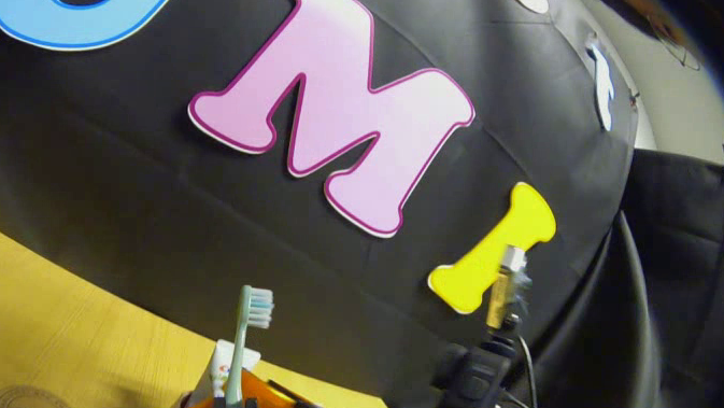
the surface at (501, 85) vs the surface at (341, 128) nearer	The surface at (341, 128).
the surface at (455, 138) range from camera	55 centimetres.
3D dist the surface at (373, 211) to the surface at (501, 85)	39 centimetres.
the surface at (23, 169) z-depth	30 centimetres.
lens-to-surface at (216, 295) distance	47 centimetres.
